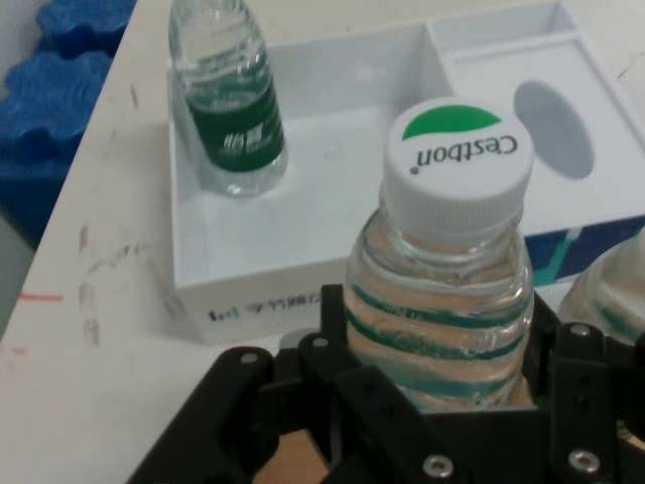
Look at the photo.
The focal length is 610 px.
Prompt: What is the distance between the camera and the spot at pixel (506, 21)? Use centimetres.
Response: Roughly 46.7cm from the viewpoint.

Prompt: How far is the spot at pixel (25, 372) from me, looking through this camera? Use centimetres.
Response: 40.8cm.

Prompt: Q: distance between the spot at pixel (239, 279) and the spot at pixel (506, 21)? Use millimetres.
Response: That's roughly 292mm.

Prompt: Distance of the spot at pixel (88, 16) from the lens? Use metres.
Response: Approximately 0.674m.

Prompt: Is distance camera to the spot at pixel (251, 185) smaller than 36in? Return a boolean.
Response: true

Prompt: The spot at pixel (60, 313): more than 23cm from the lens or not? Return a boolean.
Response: true

